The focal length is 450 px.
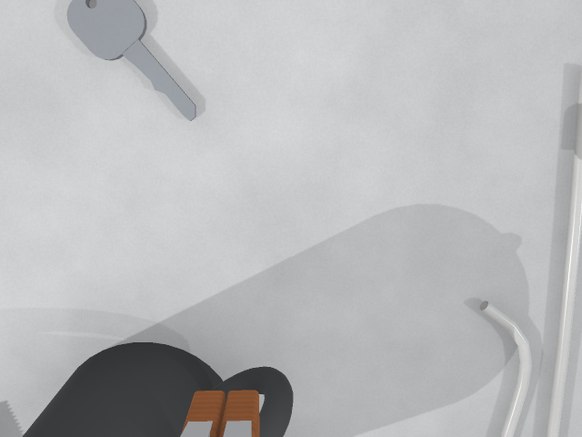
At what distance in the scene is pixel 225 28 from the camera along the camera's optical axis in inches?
6.49

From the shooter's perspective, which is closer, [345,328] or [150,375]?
[150,375]

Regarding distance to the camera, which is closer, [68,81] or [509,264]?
[68,81]

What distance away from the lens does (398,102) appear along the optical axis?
172 millimetres

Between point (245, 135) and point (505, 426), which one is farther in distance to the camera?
point (505, 426)

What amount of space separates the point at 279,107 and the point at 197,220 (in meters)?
0.055

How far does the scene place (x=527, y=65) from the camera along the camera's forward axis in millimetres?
170

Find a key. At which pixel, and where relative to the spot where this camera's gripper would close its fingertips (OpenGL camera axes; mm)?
(121, 38), offset (-46, 114, -50)

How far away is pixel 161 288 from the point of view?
187mm

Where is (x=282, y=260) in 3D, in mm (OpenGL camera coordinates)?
(-4, -18, -186)

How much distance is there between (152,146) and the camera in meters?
0.174

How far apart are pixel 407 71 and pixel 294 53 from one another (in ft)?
0.143

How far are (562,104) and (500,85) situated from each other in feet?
0.086

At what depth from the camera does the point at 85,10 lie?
0.523ft

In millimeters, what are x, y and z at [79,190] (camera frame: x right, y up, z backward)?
(-84, 11, -177)

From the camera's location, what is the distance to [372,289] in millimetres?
189

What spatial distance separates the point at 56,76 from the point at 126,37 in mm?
31

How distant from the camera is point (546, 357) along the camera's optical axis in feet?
0.652
